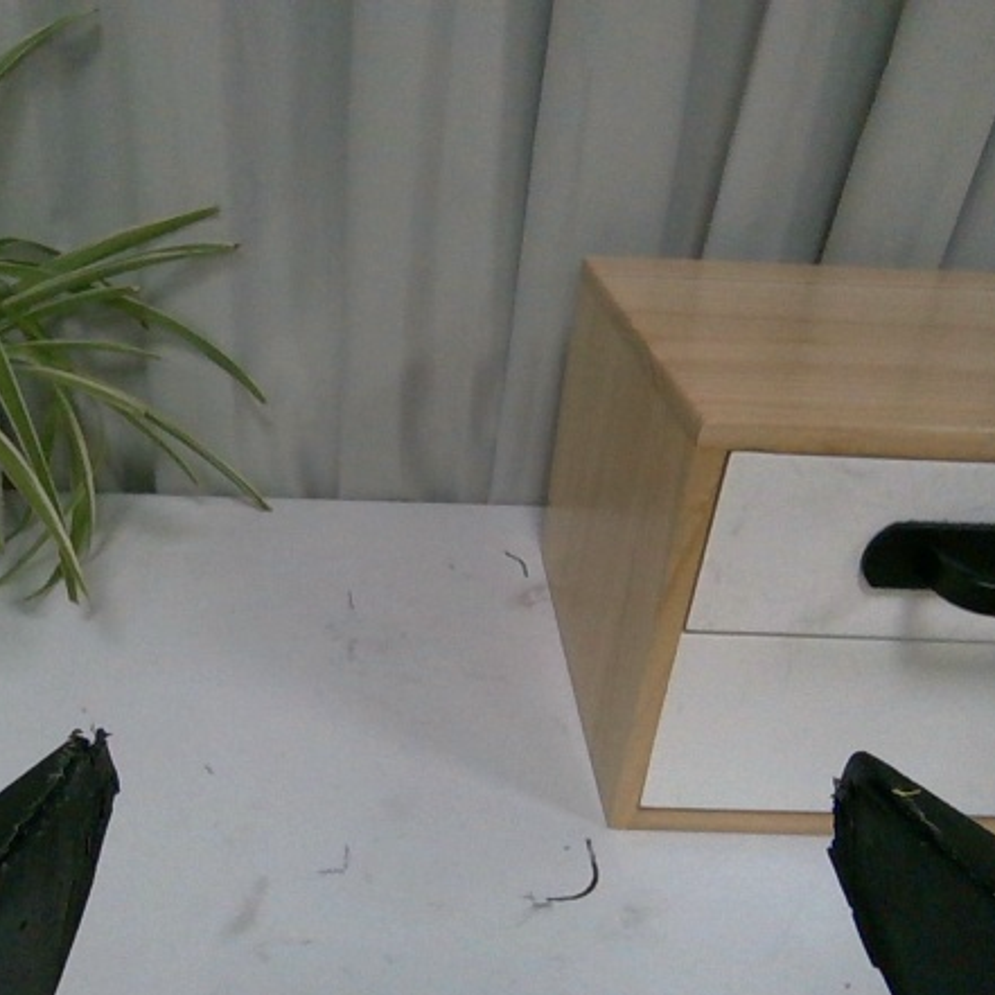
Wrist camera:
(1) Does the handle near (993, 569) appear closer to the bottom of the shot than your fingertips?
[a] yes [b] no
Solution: [b] no
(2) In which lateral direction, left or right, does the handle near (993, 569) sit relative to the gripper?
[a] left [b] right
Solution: [b] right
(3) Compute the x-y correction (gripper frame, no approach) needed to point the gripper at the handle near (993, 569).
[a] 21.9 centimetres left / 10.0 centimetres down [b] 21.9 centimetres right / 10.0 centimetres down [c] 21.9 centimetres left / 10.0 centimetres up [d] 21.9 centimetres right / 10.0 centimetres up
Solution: [b] 21.9 centimetres right / 10.0 centimetres down
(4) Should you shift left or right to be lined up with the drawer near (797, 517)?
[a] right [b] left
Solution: [a] right
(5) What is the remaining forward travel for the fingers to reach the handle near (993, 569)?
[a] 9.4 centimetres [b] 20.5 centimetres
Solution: [b] 20.5 centimetres
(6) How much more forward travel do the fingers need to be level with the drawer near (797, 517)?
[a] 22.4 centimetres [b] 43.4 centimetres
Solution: [a] 22.4 centimetres
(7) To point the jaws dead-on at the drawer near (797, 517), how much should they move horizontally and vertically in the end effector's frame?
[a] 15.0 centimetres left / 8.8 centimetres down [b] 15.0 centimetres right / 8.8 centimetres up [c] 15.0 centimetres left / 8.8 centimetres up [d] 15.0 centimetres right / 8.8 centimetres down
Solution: [d] 15.0 centimetres right / 8.8 centimetres down
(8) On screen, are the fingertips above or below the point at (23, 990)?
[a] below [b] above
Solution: [b] above
